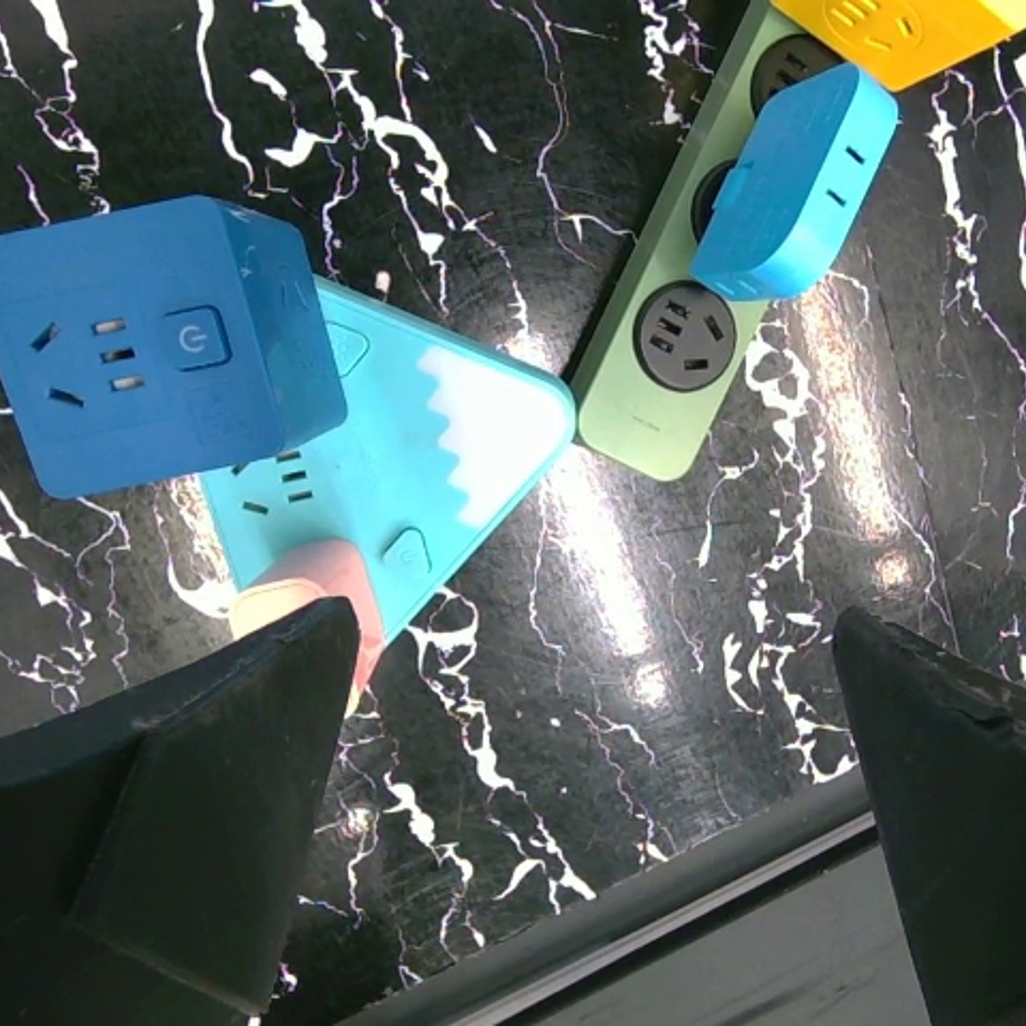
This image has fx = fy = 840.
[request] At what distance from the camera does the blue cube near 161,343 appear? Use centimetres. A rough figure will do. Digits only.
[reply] 18
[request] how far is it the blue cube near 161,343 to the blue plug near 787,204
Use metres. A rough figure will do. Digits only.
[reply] 0.16
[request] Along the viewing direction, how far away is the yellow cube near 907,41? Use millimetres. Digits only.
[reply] 252
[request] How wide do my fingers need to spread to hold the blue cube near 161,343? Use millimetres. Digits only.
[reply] 77
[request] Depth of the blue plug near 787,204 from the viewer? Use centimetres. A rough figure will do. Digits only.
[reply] 23
